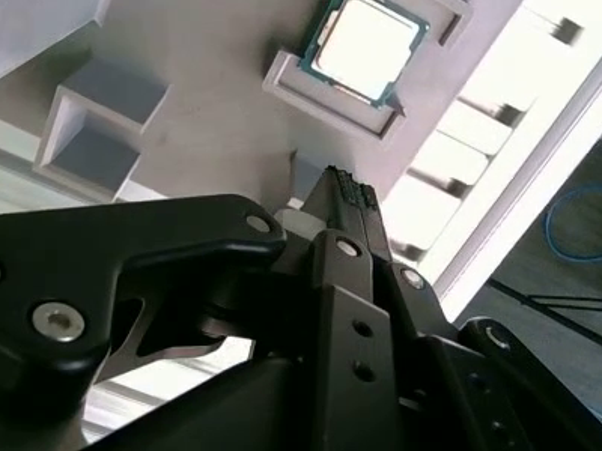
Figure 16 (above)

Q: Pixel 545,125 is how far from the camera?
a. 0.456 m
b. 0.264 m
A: b
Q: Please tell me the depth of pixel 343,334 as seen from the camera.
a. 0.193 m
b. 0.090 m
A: b
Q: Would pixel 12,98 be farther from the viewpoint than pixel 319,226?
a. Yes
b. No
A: a
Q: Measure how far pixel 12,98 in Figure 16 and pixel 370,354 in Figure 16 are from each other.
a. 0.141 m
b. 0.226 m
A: b
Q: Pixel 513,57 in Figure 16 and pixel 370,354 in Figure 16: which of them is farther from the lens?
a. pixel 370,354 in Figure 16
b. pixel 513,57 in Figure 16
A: b
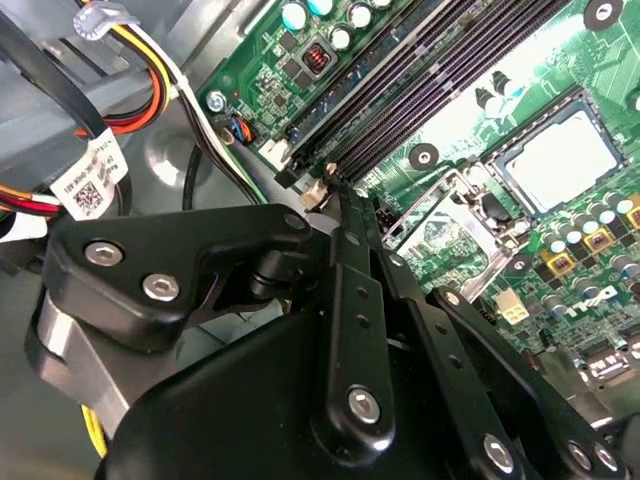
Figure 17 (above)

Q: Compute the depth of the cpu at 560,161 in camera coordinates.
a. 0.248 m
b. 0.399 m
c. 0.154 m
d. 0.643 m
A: c
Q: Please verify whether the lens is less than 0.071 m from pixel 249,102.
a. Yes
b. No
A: b
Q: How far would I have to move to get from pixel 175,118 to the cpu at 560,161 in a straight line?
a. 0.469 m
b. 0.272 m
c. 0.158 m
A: c
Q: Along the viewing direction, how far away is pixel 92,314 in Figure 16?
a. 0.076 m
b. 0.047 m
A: a
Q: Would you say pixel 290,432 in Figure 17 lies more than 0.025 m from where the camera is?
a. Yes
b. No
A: a
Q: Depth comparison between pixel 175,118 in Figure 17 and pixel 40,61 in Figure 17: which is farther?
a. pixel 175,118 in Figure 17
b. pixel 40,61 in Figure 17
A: a
